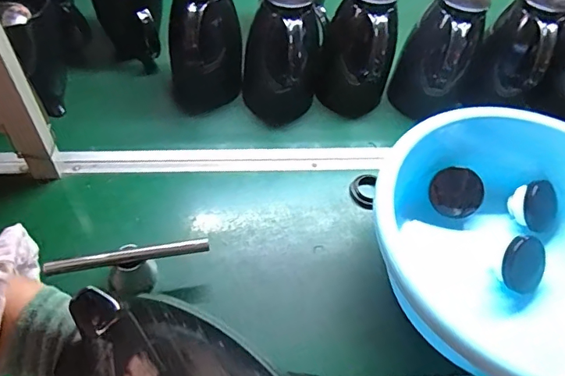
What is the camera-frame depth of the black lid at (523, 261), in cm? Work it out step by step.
Edge pixels: (523, 235), (523, 295)
True size across the view ≈ 7.9 cm
Size in the image = 295 - 235 = 60 px
Focal length ≈ 480 px
Distance from the camera = focal length * true size / size in the image = 480 * 7.9 / 60 = 63.2 cm
